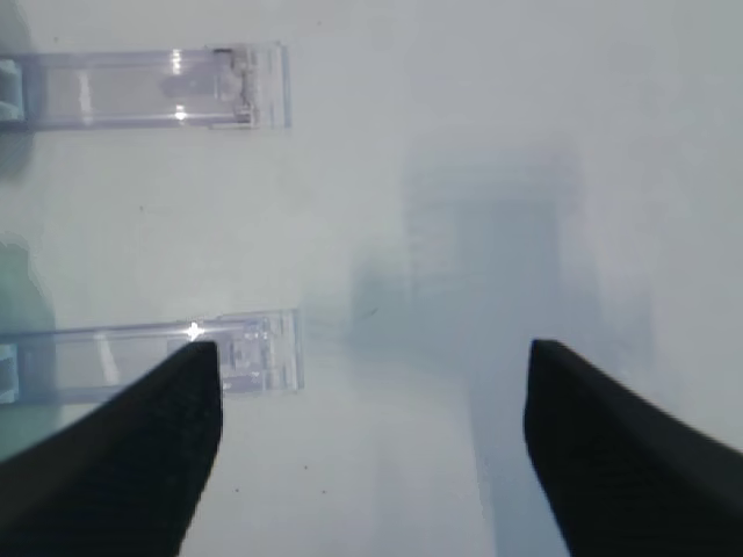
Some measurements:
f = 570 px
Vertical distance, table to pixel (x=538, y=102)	0.000 meters
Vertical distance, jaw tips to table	0.150 meters
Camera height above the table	0.272 meters
